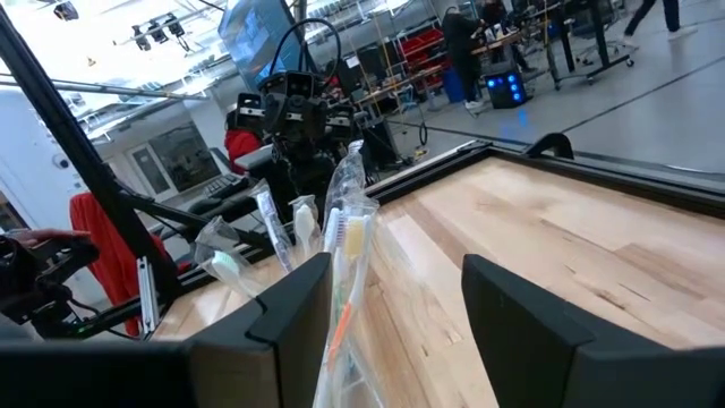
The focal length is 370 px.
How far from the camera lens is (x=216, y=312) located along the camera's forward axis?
610 mm

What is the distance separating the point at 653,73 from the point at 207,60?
5257 millimetres

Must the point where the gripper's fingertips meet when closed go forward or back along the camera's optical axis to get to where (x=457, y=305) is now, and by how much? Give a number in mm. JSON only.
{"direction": "forward", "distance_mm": 279}

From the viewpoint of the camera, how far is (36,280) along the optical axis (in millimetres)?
718

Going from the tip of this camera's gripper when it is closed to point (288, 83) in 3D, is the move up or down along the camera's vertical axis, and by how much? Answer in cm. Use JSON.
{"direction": "up", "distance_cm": 22.0}

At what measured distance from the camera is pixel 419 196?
73.0 cm

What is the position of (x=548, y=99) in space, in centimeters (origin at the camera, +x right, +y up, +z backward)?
(228.9, 130.5, -448.7)

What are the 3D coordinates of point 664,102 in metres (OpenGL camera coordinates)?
(2.513, 0.856, -3.027)

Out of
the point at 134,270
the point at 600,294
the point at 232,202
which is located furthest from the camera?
the point at 134,270

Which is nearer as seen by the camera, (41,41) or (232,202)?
(232,202)

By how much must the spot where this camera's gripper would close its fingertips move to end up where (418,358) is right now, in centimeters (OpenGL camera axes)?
(4.2, -12.4, -23.2)

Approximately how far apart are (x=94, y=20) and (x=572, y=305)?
5.621 metres

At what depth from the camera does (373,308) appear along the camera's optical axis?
44.2 cm

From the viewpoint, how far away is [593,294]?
32.8cm

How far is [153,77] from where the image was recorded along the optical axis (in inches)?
184.09

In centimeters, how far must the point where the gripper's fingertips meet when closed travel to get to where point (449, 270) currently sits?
36.4

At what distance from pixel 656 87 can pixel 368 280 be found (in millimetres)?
4123

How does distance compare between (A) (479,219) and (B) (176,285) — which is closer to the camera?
(A) (479,219)

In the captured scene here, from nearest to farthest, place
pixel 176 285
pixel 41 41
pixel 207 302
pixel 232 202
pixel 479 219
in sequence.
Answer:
pixel 479 219 < pixel 207 302 < pixel 176 285 < pixel 232 202 < pixel 41 41

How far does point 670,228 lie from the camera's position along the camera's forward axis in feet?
1.197

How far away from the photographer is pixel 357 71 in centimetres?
552.8

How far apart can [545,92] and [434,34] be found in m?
1.839

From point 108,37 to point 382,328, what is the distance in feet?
17.716

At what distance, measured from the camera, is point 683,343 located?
25.5 centimetres

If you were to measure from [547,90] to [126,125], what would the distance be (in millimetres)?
5540

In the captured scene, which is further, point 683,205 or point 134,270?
point 134,270

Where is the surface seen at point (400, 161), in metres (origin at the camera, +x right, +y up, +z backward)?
(0.459, 0.532, -4.460)
